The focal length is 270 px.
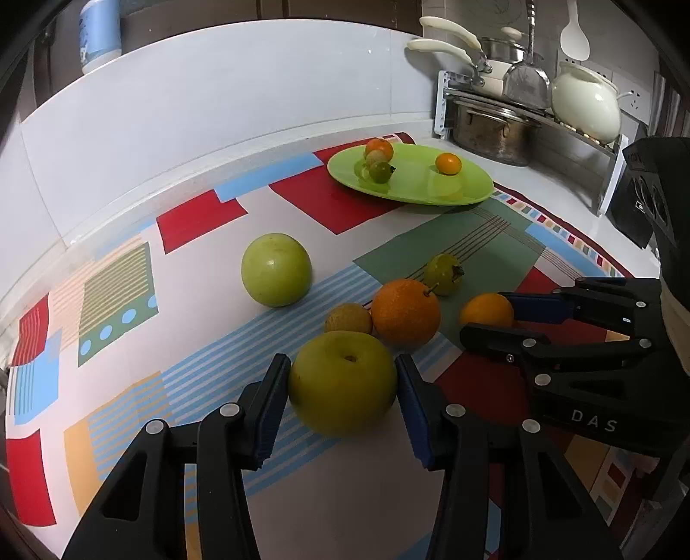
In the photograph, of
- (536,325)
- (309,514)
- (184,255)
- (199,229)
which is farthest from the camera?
(199,229)

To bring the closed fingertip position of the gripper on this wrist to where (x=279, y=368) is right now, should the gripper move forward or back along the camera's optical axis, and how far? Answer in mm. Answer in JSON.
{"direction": "back", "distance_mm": 30}

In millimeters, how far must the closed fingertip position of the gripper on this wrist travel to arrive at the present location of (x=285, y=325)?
56

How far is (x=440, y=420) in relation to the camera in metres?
0.069

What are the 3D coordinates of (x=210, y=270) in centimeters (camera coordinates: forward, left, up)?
(21.3, 11.6, 1.9)

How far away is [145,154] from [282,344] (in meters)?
0.300

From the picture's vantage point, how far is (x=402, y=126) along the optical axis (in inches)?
17.31

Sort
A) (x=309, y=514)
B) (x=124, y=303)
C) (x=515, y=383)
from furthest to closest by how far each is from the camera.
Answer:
(x=124, y=303), (x=515, y=383), (x=309, y=514)

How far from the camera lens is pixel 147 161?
0.236 m

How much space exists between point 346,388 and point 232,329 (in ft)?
0.354

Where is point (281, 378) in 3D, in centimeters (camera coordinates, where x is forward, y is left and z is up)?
(9.8, 2.4, -3.4)

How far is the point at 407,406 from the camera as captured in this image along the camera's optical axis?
0.089 metres

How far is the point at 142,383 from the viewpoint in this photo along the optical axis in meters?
0.137

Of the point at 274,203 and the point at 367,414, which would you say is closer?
the point at 367,414

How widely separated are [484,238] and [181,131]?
1.234 feet

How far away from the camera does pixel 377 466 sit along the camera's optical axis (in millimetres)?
109

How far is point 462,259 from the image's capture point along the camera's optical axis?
208 millimetres

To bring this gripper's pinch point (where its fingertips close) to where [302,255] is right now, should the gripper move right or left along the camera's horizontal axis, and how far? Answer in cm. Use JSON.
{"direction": "left", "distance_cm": 2.6}

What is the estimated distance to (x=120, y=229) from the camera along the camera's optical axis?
246 mm

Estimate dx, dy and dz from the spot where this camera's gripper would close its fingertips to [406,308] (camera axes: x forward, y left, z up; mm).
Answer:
(3, -33, 27)

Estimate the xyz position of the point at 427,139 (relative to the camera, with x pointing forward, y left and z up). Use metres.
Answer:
(0.487, -0.186, 0.332)

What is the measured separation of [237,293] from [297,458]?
5.07 inches

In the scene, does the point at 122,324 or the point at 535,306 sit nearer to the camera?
the point at 535,306

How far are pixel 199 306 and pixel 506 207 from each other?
353 millimetres

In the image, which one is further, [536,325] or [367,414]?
[536,325]

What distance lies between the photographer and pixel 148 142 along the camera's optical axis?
22.3 cm

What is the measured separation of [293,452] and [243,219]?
0.779 ft
